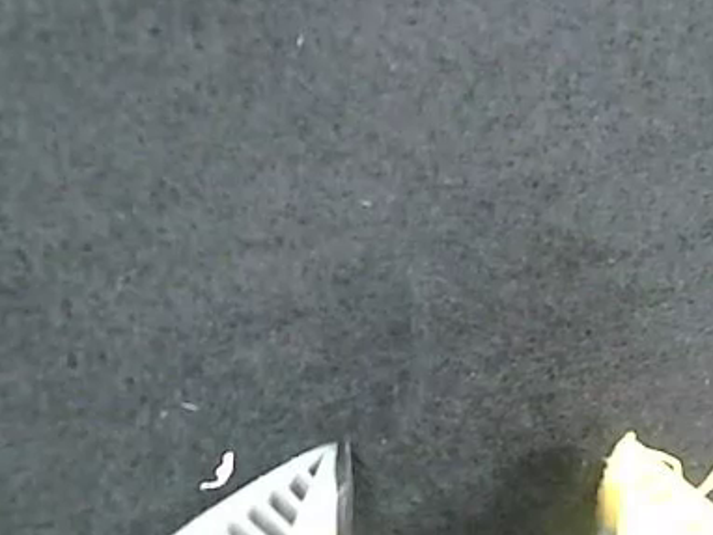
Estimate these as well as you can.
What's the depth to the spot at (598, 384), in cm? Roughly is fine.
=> 12 centimeters
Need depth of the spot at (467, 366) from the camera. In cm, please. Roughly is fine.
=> 12 centimeters
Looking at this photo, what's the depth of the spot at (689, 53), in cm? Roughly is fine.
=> 12 centimeters
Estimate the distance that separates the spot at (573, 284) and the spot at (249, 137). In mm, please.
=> 50 millimeters
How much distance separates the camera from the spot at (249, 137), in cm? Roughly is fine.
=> 11 centimeters
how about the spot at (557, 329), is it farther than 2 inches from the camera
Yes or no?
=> yes
